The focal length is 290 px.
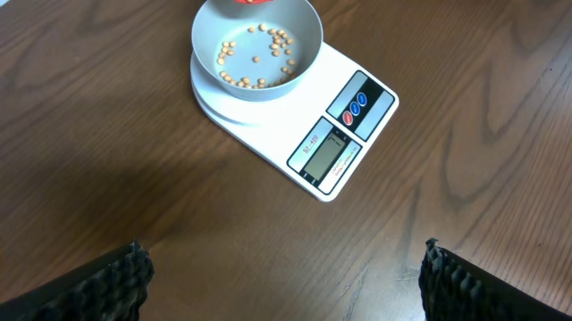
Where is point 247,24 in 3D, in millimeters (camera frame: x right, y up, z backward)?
(-44, 148, -314)

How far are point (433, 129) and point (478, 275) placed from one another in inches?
11.79

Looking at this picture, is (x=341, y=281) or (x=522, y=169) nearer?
(x=341, y=281)

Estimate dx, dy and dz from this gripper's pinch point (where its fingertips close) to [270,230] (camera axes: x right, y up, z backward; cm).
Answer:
(-1.7, -3.8, -20.3)

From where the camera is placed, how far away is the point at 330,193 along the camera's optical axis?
0.974ft

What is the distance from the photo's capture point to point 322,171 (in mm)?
301

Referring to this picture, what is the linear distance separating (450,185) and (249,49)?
26.6 centimetres

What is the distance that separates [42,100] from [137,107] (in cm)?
10.7

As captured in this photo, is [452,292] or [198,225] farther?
[198,225]

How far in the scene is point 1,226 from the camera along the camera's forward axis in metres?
0.287

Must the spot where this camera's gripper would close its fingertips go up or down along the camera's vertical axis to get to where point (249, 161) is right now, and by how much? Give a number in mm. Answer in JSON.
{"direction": "up", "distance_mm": 32}

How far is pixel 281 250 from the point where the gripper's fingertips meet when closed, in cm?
20.6

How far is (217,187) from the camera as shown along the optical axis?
1.010 ft

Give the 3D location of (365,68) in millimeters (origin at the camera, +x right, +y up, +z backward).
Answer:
(95, 114, -358)

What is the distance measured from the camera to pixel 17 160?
30.6 cm

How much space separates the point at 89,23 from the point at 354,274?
42.9cm

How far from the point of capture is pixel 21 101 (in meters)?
0.325

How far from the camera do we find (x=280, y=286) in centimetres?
28.4

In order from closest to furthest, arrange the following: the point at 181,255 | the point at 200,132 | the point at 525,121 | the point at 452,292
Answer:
the point at 452,292, the point at 181,255, the point at 200,132, the point at 525,121

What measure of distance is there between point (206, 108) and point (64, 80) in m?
0.177

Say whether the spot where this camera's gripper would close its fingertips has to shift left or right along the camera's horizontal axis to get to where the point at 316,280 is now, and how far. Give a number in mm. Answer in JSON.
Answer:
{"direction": "right", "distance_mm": 30}

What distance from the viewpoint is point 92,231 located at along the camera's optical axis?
0.289m

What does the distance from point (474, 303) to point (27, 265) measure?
0.369 metres

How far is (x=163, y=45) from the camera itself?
35.4 centimetres

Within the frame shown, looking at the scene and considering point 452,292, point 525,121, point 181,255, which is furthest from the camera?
point 525,121

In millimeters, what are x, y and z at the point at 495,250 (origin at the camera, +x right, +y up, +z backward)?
(220, -95, -304)
